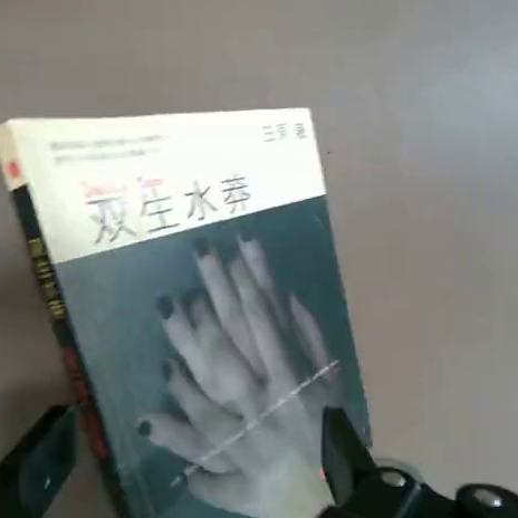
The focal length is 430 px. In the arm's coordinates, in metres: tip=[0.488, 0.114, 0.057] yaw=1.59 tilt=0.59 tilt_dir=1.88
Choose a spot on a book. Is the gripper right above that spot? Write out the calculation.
Book: pixel (179, 234)
Where the gripper would land: (175, 401)
Gap right in the picture ≈ 0.005 m
Gap up in the picture ≈ 0.068 m
Picture right, in the arm's axes = (cos(yaw), sin(yaw)) = (cos(1.59), sin(1.59)) = (-0.019, 1.000)
Picture up, in the arm's axes = (-sin(yaw), cos(yaw)) = (-1.000, -0.019)
Move = gap right * picture right + gap up * picture up = 0.005 * (-0.019, 1.000) + 0.068 * (-1.000, -0.019) = (-0.068, 0.004) m
Goal = tip + move = (0.488, 0.114) + (-0.068, 0.004) = (0.420, 0.118) m
Distance to move = sqrt((-0.068)^2 + 0.004^2) = 0.068 m
Lined up (within 0.02 m)? 0.068 >= 0.02, so no
